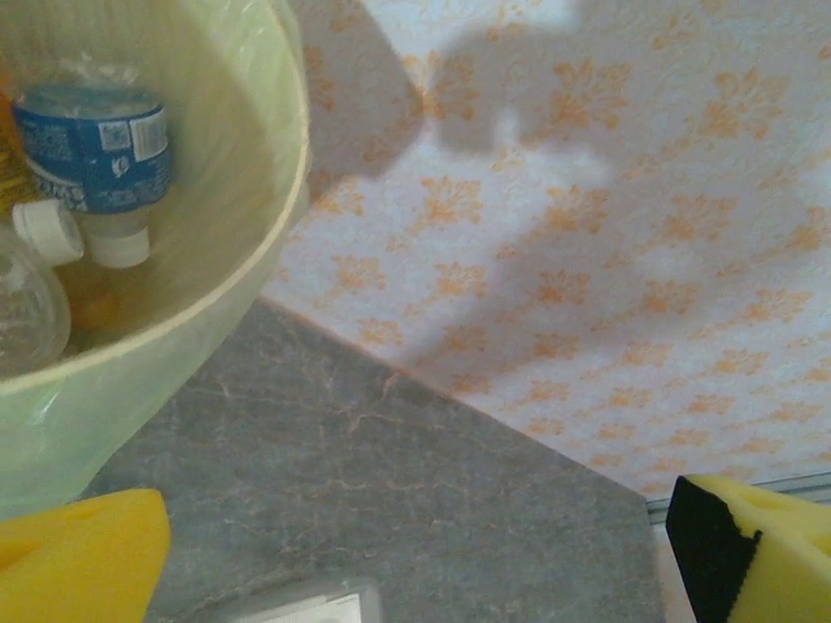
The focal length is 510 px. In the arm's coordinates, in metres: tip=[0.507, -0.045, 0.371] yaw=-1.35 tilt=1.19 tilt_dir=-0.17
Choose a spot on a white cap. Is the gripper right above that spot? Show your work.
White cap: pixel (44, 223)
Spot straight below the gripper: (32, 601)
Gap right in the image ≈ -0.076 m, ignoring height (the point only appears right of the landing spot because of the viewpoint)
Gap up in the image ≈ 0.136 m
Image right, in the arm's axes = (cos(yaw), sin(yaw)) = (cos(-1.35), sin(-1.35)) = (0.219, -0.976)
Image up, in the arm's axes = (-sin(yaw), cos(yaw)) = (0.976, 0.219)
Move = gap right * image right + gap up * image up = -0.076 * (0.219, -0.976) + 0.136 * (0.976, 0.219) = (0.116, 0.104) m
New position = tip + move = (0.507, -0.045) + (0.116, 0.104) = (0.623, 0.059) m
Distance to move = sqrt(0.116^2 + 0.104^2) = 0.156 m
Lined up (within 0.02 m)? 0.156 >= 0.02, so no
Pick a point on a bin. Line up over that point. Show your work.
Bin: pixel (221, 59)
Spot straight below the gripper: (32, 601)
Gap right in the image ≈ -0.043 m, ignoring height (the point only appears right of the landing spot because of the viewpoint)
Gap up in the image ≈ 0.203 m
Image right, in the arm's axes = (cos(yaw), sin(yaw)) = (cos(-1.35), sin(-1.35)) = (0.219, -0.976)
Image up, in the arm's axes = (-sin(yaw), cos(yaw)) = (0.976, 0.219)
Move = gap right * image right + gap up * image up = -0.043 * (0.219, -0.976) + 0.203 * (0.976, 0.219) = (0.189, 0.086) m
New position = tip + move = (0.507, -0.045) + (0.189, 0.086) = (0.696, 0.041) m
Distance to move = sqrt(0.189^2 + 0.086^2) = 0.208 m
Already lined up (within 0.02 m)? 0.208 >= 0.02, so no
